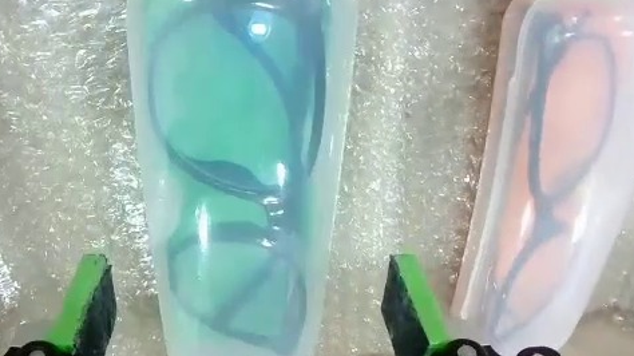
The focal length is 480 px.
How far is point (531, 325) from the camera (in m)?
0.18
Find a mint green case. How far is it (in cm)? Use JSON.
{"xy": [236, 169], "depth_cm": 14.3}
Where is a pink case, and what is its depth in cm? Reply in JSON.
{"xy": [562, 162], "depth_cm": 14.4}
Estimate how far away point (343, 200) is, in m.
0.18
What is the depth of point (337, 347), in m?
0.22
